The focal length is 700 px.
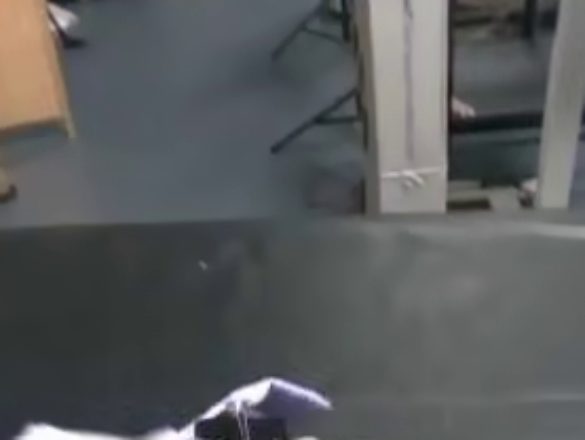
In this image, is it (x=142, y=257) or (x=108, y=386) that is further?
(x=142, y=257)

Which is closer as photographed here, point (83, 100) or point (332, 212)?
point (332, 212)

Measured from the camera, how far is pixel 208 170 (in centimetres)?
232.0

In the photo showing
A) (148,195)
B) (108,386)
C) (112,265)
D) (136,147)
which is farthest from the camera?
(136,147)

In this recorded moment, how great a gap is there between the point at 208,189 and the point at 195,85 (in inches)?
37.69

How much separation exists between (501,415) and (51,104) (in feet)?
8.247

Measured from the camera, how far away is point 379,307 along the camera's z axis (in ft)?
1.237

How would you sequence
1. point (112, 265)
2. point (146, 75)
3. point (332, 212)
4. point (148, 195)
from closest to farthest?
point (112, 265)
point (332, 212)
point (148, 195)
point (146, 75)

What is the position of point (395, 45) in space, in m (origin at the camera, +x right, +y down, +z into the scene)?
(0.151, -0.262, 1.092)

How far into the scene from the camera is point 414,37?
108.6cm

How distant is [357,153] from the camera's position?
2.310m

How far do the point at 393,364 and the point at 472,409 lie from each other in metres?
0.043

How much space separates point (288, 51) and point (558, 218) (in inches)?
116.33

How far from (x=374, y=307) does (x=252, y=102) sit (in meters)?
2.476

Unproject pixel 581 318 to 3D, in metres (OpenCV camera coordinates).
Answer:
(0.141, 0.049, 0.359)

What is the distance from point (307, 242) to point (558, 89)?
1.012 meters

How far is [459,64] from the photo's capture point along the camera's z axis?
9.462 ft

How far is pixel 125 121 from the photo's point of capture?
276.4 cm

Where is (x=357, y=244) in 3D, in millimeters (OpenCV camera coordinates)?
(38, 15, 429)

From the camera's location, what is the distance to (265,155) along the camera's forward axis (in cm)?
237.0

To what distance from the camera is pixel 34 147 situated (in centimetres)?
264.7

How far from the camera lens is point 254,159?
2362 mm

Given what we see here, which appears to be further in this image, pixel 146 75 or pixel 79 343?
pixel 146 75
